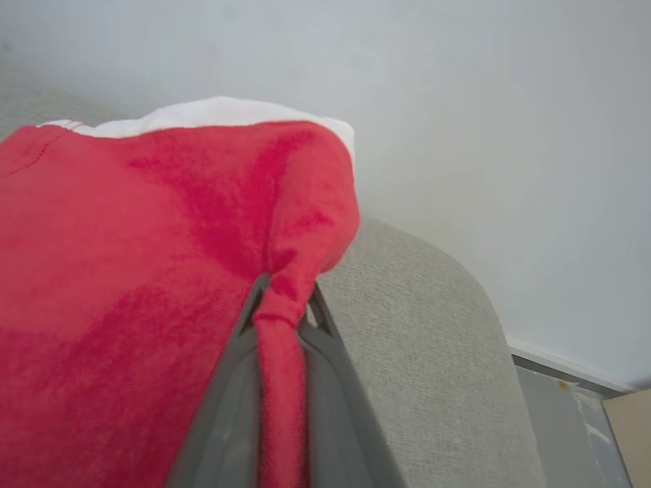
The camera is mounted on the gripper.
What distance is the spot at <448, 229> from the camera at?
50.4cm
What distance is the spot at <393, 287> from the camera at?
27.1cm
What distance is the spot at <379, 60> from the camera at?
33.1cm
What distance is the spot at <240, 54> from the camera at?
32.4cm
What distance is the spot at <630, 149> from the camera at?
40.3cm
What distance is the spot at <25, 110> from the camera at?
19.3cm
